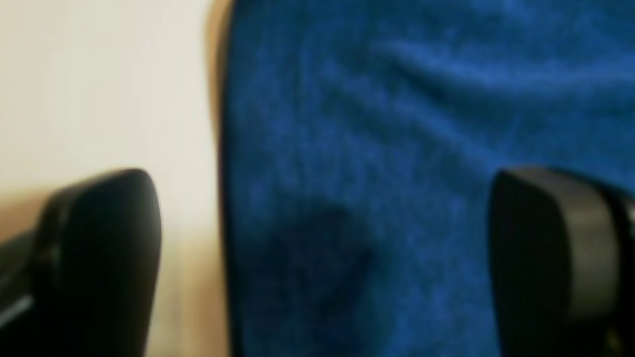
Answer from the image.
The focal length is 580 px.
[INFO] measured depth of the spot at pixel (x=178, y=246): 13 centimetres.
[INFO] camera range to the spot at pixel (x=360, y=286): 14 centimetres.
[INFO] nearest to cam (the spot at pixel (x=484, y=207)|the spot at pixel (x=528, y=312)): The spot at pixel (x=528, y=312).
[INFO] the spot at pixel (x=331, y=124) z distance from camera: 15 centimetres.
